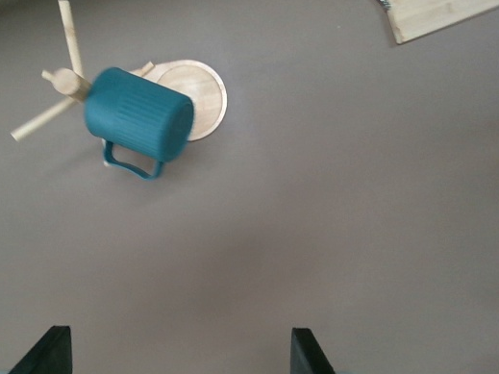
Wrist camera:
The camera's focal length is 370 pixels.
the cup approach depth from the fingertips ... 226 millimetres
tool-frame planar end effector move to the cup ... 61 millimetres to the left / 125 millimetres up
